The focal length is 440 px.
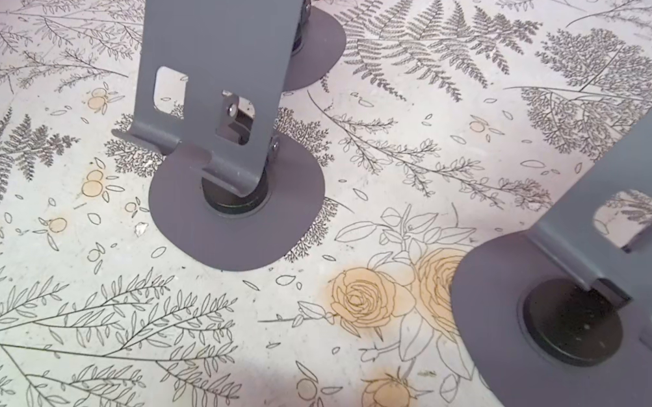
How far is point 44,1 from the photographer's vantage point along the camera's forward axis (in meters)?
0.288

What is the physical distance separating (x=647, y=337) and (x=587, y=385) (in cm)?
5.6

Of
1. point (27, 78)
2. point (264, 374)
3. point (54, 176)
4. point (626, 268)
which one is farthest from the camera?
point (27, 78)

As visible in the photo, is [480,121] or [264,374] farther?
[480,121]

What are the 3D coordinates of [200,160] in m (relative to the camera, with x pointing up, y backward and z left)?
(0.015, -0.161, 0.048)

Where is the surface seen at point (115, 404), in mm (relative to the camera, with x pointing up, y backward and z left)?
(-72, -154, 81)

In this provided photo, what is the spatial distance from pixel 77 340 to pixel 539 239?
0.173m

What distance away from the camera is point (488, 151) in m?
0.243

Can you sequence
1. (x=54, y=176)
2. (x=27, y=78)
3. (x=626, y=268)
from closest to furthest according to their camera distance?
1. (x=626, y=268)
2. (x=54, y=176)
3. (x=27, y=78)

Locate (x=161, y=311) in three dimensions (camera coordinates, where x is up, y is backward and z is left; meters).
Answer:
(-0.043, -0.176, 0.071)

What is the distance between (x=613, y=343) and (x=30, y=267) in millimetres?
242

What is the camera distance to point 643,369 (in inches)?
7.31

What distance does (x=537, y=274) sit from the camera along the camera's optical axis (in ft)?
0.671

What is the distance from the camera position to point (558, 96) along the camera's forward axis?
270 millimetres

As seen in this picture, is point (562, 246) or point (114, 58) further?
point (114, 58)

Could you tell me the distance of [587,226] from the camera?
0.470 feet

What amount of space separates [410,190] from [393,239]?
0.093 feet

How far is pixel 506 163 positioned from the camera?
9.42 inches

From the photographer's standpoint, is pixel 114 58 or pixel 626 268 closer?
pixel 626 268

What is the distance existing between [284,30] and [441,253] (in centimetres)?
11.7

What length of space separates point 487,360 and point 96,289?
164 millimetres

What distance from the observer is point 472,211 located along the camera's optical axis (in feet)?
0.725

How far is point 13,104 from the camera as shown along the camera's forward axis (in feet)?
0.764
